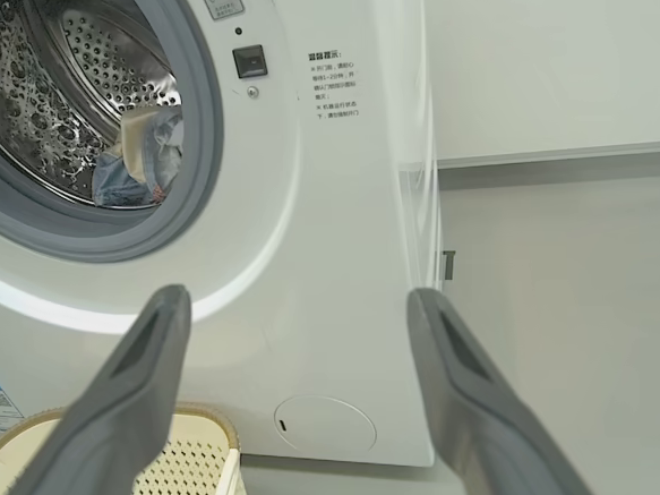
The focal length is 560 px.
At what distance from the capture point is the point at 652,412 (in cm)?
60.8

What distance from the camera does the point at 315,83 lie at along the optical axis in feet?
1.14

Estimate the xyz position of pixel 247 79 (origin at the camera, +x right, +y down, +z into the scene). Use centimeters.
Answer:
(-5.6, -11.2, 36.8)

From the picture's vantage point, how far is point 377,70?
33.8 cm

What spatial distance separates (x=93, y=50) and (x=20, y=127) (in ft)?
0.48

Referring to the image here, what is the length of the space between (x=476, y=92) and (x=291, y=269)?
594 mm

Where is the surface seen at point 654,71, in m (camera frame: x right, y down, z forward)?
(0.474, -0.258, 0.864)

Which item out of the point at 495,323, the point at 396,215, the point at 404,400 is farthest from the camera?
the point at 495,323

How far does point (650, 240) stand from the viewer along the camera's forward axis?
847 mm

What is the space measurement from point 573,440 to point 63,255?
1.749 ft

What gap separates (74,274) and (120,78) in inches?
13.67

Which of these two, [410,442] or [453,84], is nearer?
[410,442]

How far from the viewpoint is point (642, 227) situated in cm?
87.3

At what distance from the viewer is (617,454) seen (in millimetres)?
574

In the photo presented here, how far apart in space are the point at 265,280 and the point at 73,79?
502 millimetres

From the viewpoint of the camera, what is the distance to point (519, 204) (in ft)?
3.22

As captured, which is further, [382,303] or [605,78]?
[605,78]

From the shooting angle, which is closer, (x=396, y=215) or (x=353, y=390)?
(x=396, y=215)

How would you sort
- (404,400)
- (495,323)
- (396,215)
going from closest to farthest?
(396,215)
(404,400)
(495,323)

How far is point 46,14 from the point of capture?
2.267 feet

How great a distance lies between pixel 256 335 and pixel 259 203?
5.00 inches

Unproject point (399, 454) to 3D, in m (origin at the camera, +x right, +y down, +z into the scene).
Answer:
(0.065, 0.202, 0.554)

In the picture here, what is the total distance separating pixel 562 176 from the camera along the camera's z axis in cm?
103.6
